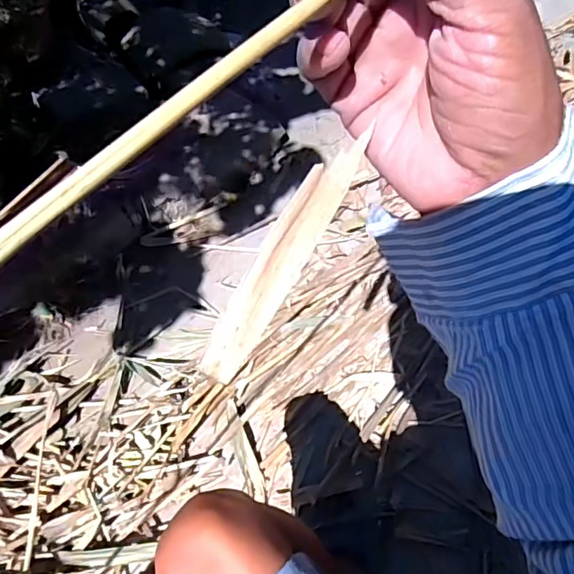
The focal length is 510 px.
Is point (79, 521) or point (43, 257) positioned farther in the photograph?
point (43, 257)

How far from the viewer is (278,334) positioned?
105.4 cm

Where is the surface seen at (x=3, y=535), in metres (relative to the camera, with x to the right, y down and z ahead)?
(-0.465, 0.408, 0.838)

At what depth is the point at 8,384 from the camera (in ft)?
3.489

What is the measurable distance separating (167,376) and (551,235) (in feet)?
3.095

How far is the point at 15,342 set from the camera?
3.813ft

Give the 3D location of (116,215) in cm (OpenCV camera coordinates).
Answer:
(-42.2, -17.7, 126.5)

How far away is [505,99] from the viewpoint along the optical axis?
173 millimetres

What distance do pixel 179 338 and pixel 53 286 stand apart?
0.341m

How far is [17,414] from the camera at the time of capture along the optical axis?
1031 millimetres

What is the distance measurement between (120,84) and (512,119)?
146.2cm

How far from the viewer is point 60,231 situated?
47.20 inches

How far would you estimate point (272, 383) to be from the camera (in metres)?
1.021

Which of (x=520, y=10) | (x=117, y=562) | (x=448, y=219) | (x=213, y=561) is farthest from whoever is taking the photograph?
(x=117, y=562)

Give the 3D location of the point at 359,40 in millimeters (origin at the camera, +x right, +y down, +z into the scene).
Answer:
(31, -104, 214)

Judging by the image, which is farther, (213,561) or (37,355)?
(37,355)

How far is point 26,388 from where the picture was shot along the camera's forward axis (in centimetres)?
107.6

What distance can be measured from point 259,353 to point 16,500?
50.8 cm

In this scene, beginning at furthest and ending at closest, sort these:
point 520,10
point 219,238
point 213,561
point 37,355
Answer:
point 219,238
point 37,355
point 213,561
point 520,10

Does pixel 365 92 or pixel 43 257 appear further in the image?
pixel 43 257

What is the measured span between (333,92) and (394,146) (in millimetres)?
37

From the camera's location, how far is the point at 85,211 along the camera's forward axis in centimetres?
122.7

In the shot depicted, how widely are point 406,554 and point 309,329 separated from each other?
17.98 inches
